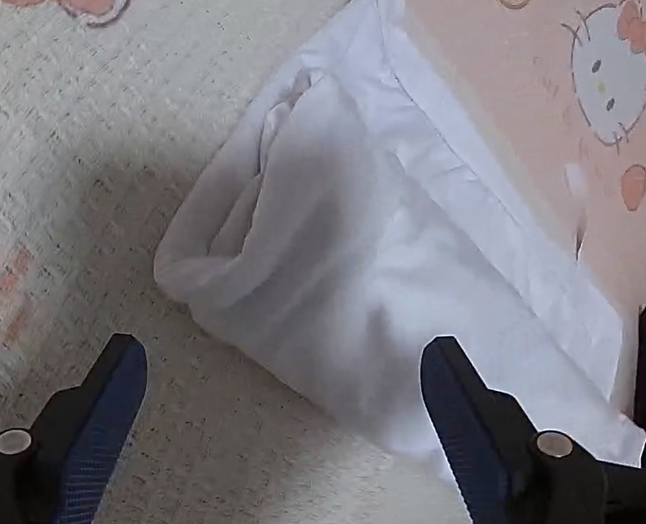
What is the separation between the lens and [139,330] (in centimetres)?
13.7

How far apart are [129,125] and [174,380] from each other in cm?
8.1

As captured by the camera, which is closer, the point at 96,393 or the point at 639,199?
the point at 96,393

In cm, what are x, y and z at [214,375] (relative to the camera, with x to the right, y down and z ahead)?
(-3.3, 3.6, 15.2)

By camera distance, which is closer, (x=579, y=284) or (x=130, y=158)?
(x=130, y=158)

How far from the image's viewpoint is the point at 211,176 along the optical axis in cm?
16.0

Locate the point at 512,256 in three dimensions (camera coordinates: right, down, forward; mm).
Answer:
(117, -1, 293)

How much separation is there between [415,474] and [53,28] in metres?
0.225

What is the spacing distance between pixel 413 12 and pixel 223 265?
22.5 cm

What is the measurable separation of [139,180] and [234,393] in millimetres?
74

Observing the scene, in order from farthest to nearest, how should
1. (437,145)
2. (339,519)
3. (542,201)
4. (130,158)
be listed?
(542,201) → (437,145) → (339,519) → (130,158)

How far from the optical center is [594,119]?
488mm

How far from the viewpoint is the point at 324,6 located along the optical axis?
22.4 centimetres

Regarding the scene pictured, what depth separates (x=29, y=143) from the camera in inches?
4.81

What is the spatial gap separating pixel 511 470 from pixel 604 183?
527 mm

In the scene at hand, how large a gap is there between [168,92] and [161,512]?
13.6cm

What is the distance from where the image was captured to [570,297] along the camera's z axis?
1.161 ft

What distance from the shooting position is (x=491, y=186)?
0.299 meters

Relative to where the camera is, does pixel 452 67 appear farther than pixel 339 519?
Yes

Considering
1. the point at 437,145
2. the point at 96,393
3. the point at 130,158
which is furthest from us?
the point at 437,145

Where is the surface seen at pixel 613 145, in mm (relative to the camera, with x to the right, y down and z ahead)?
(355, -129, 518)

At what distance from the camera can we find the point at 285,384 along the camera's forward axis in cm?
16.7

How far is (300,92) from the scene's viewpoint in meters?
0.193
